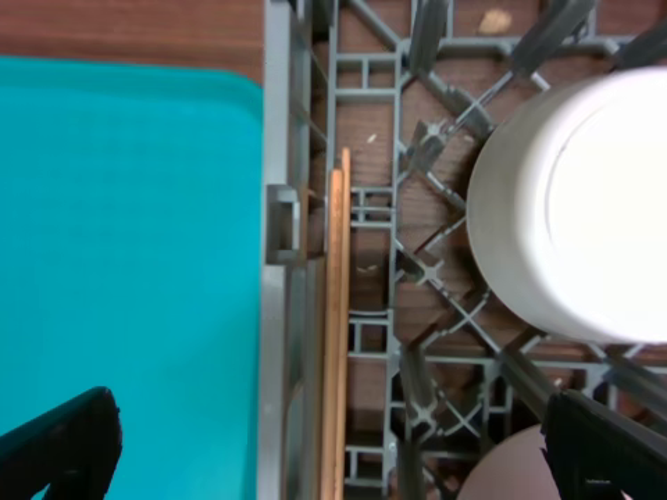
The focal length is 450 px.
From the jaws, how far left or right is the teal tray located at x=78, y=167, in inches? Left: 6.2 inches.
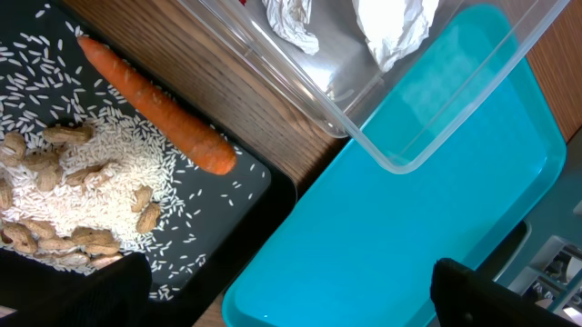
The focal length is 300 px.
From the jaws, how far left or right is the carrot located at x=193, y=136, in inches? Left: 2.8 inches.
